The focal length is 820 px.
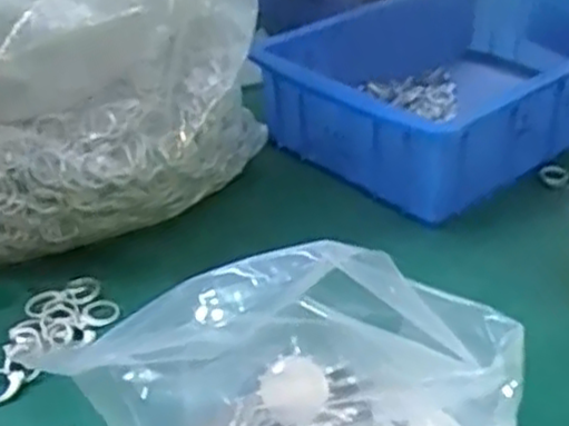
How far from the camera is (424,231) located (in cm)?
55.7

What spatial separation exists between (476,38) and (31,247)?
1.620ft

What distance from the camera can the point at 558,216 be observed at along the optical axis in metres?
0.583

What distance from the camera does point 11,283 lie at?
1.707 ft

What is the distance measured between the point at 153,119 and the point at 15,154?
0.081m

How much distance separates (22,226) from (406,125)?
256 millimetres

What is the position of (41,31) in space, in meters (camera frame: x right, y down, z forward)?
(-0.132, -0.099, 0.439)

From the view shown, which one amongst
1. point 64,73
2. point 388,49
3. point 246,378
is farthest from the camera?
point 388,49

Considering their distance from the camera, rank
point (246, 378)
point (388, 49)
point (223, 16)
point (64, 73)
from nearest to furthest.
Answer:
point (246, 378) → point (64, 73) → point (223, 16) → point (388, 49)

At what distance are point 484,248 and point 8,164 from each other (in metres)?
0.309

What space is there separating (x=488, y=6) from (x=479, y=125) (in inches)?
10.50

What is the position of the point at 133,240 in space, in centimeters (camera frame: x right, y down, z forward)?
(-10.1, 1.9, 54.4)

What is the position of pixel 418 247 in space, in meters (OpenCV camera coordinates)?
(0.086, 0.022, 0.530)

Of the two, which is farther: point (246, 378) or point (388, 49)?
point (388, 49)

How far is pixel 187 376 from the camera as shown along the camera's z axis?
35.2 centimetres

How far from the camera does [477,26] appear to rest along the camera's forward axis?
2.604 feet

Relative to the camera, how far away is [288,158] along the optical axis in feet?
2.131

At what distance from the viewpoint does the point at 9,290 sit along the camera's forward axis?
0.513 metres

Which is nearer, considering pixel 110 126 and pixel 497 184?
pixel 110 126

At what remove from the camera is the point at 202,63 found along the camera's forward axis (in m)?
0.512

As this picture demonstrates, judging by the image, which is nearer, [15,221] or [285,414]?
[285,414]

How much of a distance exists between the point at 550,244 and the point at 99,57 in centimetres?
32.0

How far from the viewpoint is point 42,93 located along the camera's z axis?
1.502 ft
